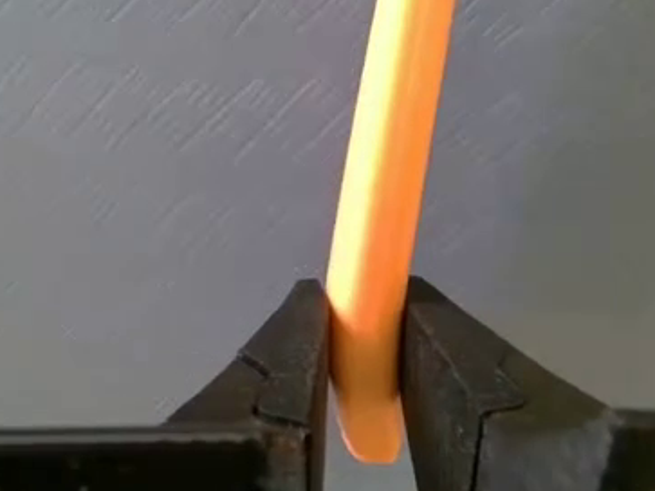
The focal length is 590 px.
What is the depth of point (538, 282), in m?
0.119
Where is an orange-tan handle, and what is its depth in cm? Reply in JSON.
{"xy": [378, 210], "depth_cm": 8.9}
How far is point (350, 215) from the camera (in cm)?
9.2
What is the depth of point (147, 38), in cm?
11.0
